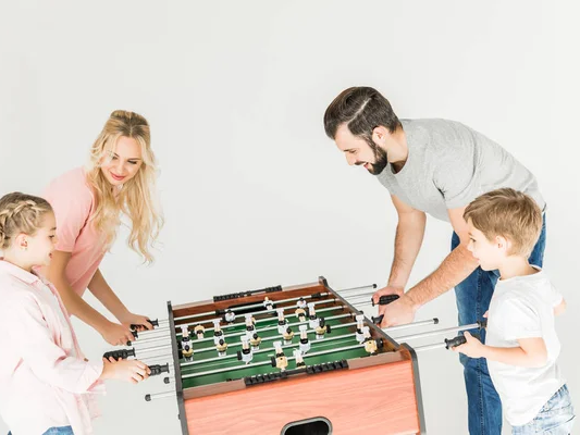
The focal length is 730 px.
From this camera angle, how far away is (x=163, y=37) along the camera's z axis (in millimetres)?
4700

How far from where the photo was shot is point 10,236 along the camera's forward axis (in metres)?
2.50

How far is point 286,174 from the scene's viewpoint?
4895 mm

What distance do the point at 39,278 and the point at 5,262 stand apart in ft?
0.44

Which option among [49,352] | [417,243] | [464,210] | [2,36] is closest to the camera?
[49,352]

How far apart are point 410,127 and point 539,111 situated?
262cm

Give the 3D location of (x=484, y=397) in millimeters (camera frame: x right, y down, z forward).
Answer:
(863, 798, 3232)

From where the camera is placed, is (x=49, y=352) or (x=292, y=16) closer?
(x=49, y=352)

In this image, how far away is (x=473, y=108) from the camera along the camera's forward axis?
515 centimetres

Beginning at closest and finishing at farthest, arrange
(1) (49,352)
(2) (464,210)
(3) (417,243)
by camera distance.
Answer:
(1) (49,352) < (2) (464,210) < (3) (417,243)

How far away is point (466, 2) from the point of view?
16.9 ft

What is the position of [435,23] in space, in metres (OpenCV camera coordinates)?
(1.02, -1.36, 5.09)

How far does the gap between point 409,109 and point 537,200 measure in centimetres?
197

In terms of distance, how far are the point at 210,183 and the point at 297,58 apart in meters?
1.01

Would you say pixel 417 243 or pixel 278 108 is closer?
pixel 417 243

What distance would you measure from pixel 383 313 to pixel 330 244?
1952 mm

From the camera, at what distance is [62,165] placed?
4523 mm

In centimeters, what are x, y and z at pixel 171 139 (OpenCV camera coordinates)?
(-77, -51, 475)

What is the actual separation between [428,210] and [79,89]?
8.04 ft

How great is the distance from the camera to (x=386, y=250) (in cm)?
504

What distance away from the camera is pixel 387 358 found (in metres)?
2.43

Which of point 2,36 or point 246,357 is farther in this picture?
point 2,36

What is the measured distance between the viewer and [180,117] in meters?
4.74
